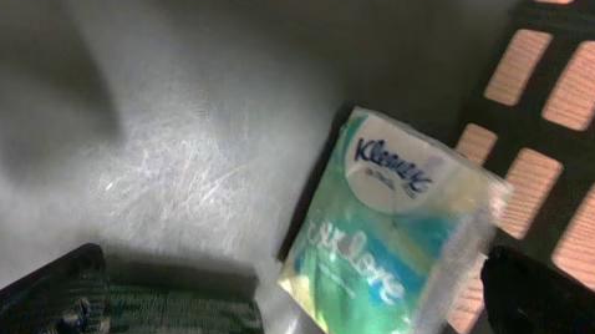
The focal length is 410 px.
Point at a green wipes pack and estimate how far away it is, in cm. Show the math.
Location: (397, 226)
Edge pixels: (311, 203), (462, 283)
Apparent size = √((462 − 311)² + (283 − 203)²) = 171 px
True size ≈ 5.4 cm
Distance = focal length × true size ÷ apparent size = 410 × 5.4 ÷ 171 = 12.9 cm
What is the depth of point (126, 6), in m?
0.117
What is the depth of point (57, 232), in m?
0.132
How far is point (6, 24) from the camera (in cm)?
11.0
